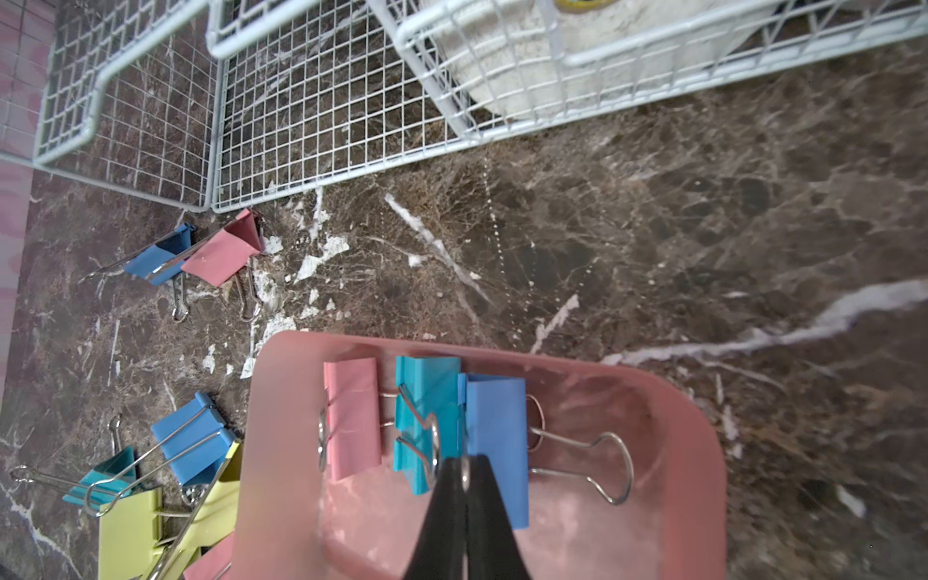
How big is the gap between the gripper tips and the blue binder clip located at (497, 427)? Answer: roughly 0.034 meters
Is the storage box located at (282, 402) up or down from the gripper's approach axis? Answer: down
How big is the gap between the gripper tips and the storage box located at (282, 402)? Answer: roughly 0.117 meters
